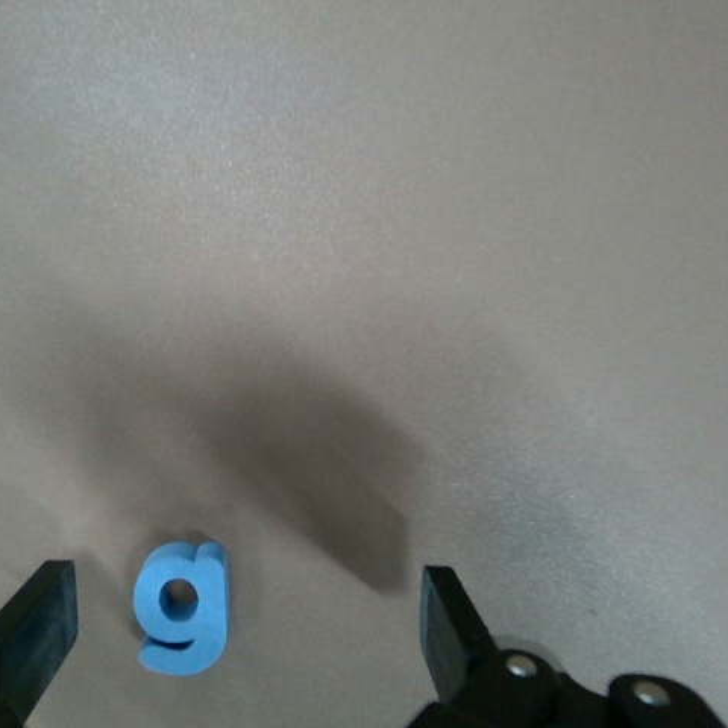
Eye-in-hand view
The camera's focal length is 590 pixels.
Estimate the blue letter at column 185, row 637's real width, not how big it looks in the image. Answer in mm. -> 23
